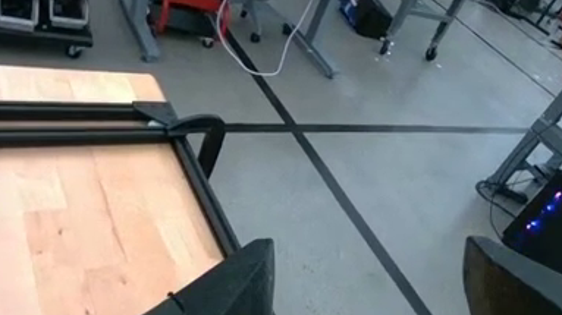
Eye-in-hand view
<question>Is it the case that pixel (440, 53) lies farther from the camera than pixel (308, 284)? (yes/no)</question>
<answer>yes</answer>
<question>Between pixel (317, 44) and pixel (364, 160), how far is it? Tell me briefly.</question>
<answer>Approximately 1.21 m.</answer>
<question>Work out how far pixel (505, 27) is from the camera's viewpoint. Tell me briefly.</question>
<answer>Looks like 5.26 m.</answer>
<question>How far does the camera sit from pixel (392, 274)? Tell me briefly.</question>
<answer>I'd estimate 1.97 m.</answer>
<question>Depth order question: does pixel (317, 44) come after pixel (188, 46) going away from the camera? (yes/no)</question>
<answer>yes</answer>
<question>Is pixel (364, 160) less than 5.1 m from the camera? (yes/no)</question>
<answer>yes</answer>
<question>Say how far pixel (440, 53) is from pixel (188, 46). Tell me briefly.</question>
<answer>It's about 2.62 m.</answer>
